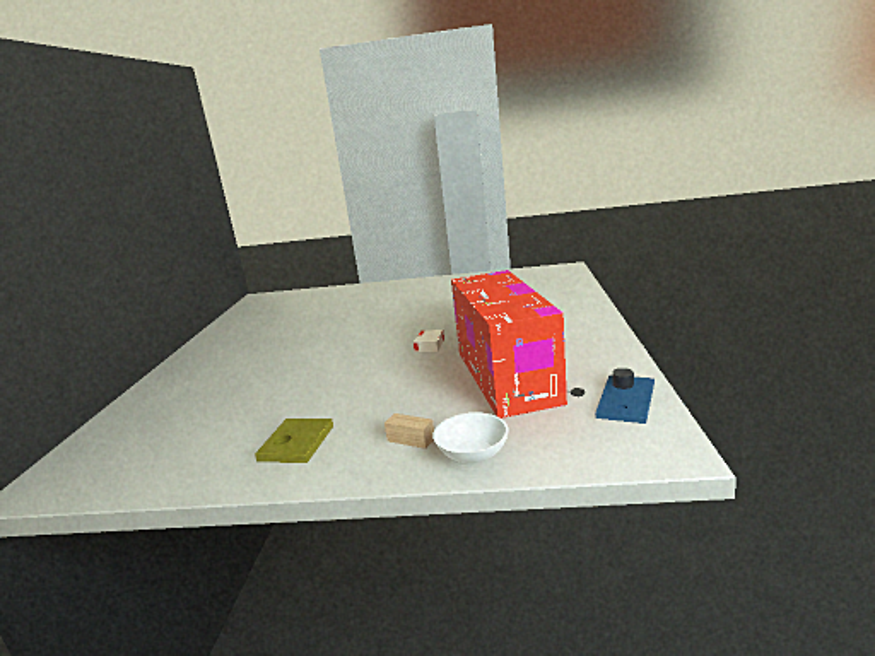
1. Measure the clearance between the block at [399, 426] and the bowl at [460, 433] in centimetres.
1.6 centimetres.
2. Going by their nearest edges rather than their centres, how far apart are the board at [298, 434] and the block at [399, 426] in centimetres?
9.1 centimetres.
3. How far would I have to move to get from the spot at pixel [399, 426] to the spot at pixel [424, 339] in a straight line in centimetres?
30.8 centimetres.
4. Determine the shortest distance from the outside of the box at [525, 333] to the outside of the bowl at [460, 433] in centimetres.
3.8 centimetres.
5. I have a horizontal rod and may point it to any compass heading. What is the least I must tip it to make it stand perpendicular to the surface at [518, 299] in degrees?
90°.
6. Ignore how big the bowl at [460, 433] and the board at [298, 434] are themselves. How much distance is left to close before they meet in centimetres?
16.3 centimetres.
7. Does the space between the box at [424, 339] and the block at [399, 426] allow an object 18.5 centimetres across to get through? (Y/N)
Y.
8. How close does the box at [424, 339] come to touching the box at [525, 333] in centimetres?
4.4 centimetres.
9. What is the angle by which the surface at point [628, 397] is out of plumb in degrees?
89°.
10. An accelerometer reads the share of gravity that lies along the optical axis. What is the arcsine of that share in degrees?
21°.
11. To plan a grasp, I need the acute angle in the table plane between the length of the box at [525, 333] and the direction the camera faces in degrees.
8°.
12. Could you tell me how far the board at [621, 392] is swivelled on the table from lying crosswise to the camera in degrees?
65°.
